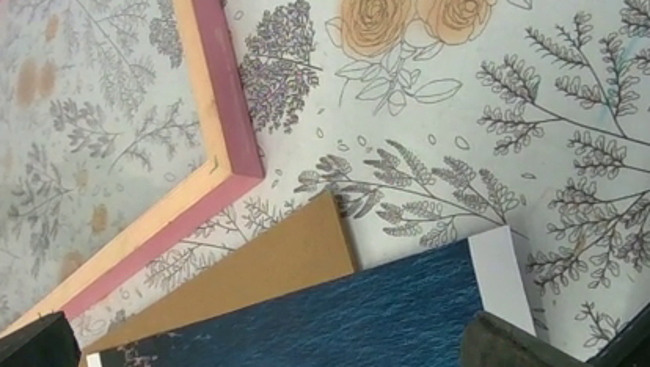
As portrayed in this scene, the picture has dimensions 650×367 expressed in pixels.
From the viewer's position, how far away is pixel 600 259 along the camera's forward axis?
0.21 meters

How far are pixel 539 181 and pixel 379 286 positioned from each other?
0.07 metres

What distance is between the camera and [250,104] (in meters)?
0.34

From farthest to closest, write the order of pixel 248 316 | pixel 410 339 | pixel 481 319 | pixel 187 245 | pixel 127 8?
pixel 127 8 > pixel 187 245 > pixel 248 316 > pixel 410 339 > pixel 481 319

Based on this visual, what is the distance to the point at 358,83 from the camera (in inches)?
11.41

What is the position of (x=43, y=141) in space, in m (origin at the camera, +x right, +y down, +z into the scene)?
(-0.214, -0.032, 0.502)

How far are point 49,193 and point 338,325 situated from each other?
30.3cm

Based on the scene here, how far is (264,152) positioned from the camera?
0.33 metres

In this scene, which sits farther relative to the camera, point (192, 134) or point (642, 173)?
point (192, 134)

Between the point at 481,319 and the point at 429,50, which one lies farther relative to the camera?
the point at 429,50

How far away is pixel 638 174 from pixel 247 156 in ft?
0.56

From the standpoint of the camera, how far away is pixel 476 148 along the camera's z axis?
247mm

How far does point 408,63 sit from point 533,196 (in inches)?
2.97

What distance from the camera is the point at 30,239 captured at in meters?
0.51

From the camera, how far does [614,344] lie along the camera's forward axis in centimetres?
15.3

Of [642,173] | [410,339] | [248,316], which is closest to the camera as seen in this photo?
[642,173]

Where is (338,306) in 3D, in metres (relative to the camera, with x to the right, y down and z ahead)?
(0.005, 0.051, 0.277)

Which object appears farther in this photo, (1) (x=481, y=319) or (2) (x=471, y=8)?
(2) (x=471, y=8)

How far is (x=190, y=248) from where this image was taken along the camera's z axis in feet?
1.18

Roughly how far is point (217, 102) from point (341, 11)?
0.07m

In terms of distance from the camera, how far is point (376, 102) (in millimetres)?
282

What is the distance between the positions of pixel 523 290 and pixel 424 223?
0.05m

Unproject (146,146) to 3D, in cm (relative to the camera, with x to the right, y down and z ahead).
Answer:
(-10.6, -2.2, 39.9)
